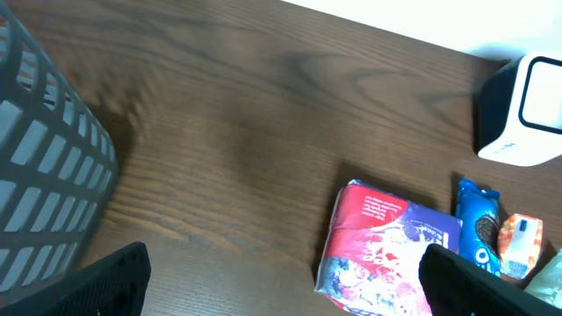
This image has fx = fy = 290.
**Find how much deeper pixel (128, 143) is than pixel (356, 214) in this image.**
0.046 m

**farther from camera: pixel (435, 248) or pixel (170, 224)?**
pixel (170, 224)

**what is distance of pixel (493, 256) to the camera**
0.312 m

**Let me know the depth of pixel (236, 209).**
0.325 m

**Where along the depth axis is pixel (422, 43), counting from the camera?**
0.432 m

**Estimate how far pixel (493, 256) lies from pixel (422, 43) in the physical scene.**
0.309 m

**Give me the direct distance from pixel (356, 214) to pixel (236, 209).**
0.133 m

